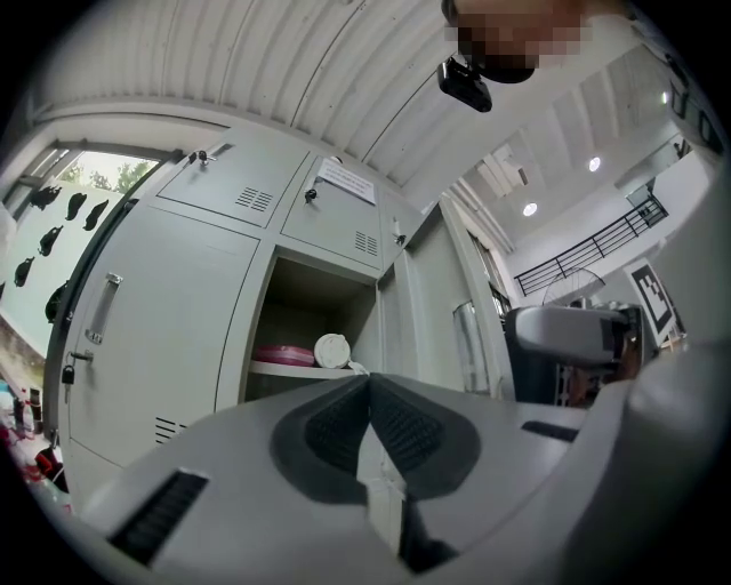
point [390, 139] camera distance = 1.247 m.
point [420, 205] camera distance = 1.592 m.
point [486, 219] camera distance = 4.511 m.
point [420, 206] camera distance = 1.603 m.
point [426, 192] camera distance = 1.462 m.
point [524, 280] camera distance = 4.826 m.
